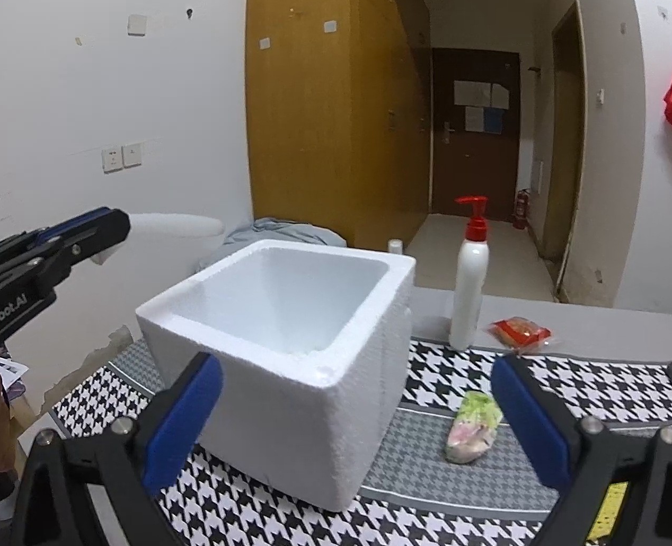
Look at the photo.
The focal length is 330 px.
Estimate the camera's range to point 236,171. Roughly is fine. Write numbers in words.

five feet

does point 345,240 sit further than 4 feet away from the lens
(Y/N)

Y

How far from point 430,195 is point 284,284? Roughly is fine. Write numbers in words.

twelve feet

